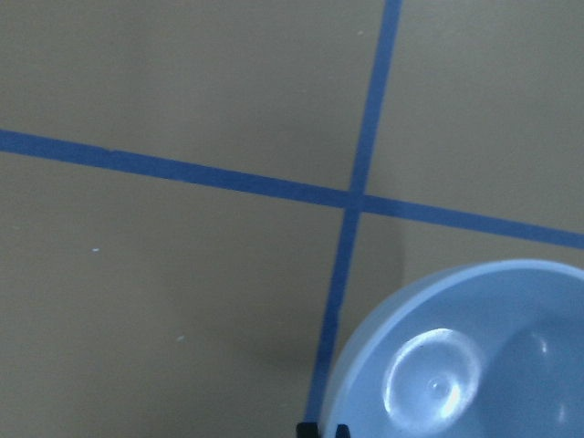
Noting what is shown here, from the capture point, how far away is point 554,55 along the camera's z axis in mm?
268

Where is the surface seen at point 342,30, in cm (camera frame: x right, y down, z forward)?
(2.8, -10.6, 23.5)

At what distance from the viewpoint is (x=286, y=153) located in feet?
0.77

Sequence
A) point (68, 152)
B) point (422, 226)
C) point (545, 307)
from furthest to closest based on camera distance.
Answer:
1. point (422, 226)
2. point (68, 152)
3. point (545, 307)

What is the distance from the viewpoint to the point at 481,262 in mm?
269

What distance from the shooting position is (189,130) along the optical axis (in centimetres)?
22.0

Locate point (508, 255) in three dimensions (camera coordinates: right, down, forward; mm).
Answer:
(140, 23, 273)

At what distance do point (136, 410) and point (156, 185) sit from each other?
119mm

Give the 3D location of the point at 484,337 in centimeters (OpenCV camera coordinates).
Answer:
(9.1, 5.5, 20.0)

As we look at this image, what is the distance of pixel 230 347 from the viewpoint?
233mm

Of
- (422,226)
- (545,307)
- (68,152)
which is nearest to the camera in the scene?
(545,307)

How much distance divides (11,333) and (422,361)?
7.91 inches

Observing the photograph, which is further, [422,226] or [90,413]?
[422,226]

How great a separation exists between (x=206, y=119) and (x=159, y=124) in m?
0.02

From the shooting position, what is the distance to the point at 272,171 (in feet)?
0.76

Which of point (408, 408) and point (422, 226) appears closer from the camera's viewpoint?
point (408, 408)

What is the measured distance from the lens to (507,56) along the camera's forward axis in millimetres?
260

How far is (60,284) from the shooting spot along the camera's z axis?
0.695 feet

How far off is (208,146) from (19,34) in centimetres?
10.1

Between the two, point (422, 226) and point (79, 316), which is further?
point (422, 226)

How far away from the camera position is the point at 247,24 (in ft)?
0.73

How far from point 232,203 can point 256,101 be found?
56mm
